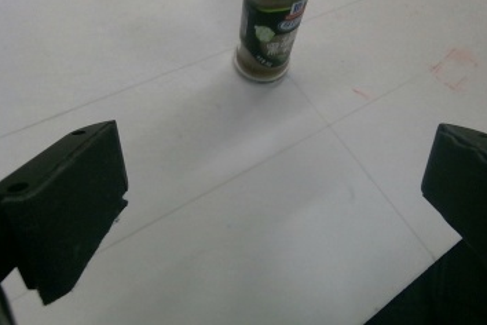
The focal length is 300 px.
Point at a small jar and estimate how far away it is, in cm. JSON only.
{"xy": [273, 11], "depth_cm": 16.3}
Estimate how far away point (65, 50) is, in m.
0.209
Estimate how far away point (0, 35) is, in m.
0.207
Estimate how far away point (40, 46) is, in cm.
20.8
